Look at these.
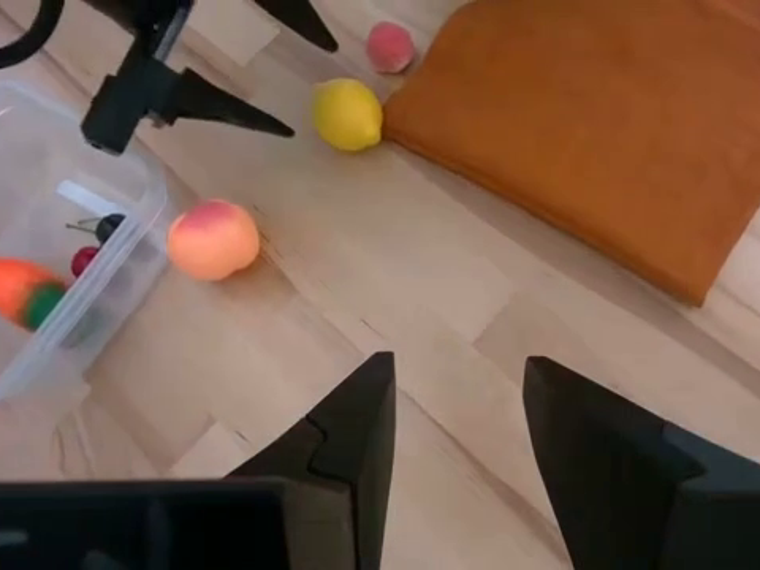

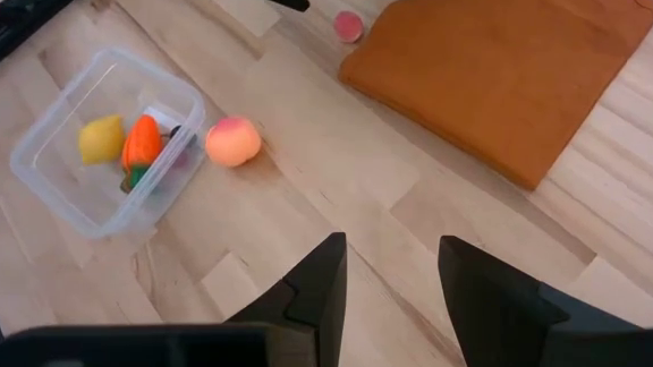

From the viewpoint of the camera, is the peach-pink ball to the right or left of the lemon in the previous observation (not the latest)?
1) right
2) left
2
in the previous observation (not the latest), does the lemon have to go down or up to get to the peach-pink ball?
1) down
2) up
1
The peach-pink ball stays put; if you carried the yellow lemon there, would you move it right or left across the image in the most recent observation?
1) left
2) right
2
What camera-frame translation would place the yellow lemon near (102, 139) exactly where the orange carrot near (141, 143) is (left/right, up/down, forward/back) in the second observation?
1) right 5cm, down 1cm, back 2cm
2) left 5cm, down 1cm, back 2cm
1
